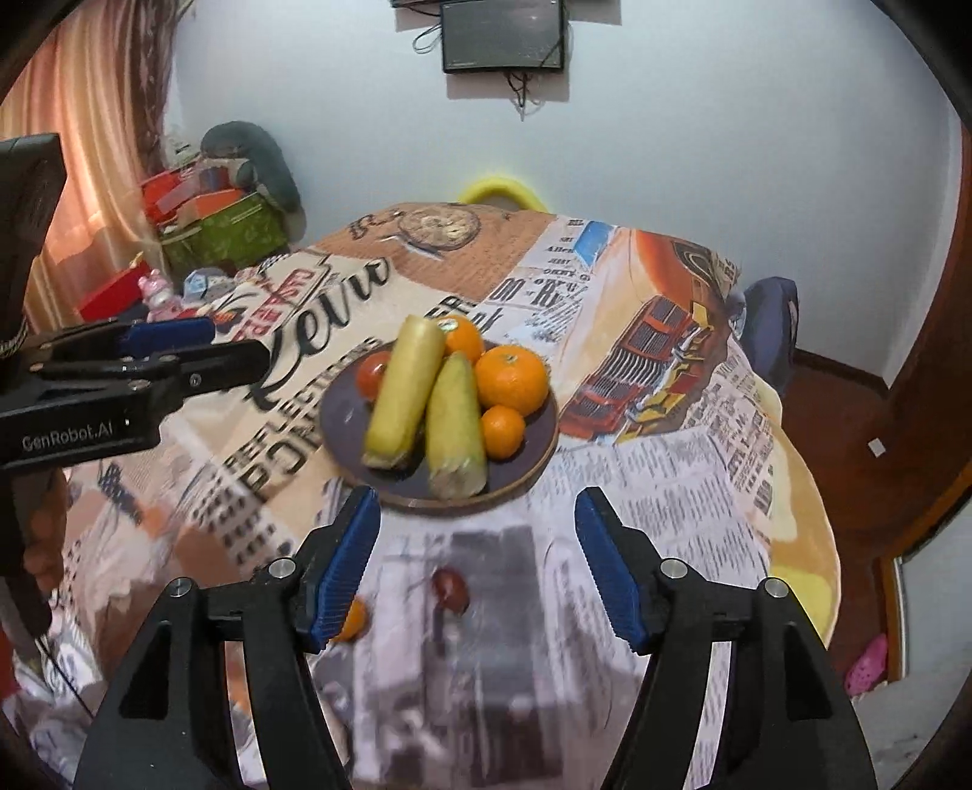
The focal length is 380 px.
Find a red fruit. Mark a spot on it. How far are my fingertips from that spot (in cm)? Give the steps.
Where the fingertips would meet: at (477, 506), depth: about 12.9 cm
Red fruit: at (372, 369), depth: about 29.0 cm
Ahead = object depth - fingertip depth = 29.0 - 12.9 = 16.1 cm
Right of the fingertips: about -8.2 cm
Down from the fingertips: about -6.3 cm
Distance = sqrt(ahead^2 + right^2 + down^2) = sqrt(16.1^2 + (-8.2)^2 + (-6.3)^2) = 19.1 cm
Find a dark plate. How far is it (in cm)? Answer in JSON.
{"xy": [345, 412], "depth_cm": 30.2}
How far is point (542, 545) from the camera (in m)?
0.232
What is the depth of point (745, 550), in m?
0.208
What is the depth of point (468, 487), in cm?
23.0
